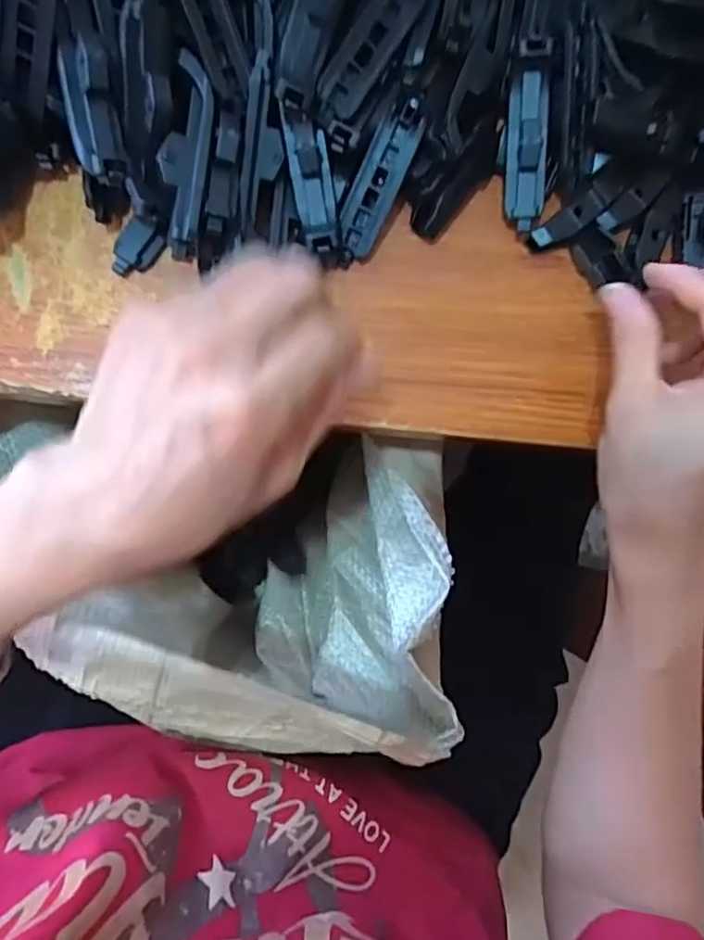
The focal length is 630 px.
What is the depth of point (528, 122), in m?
0.278
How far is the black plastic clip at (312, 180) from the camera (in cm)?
26.9
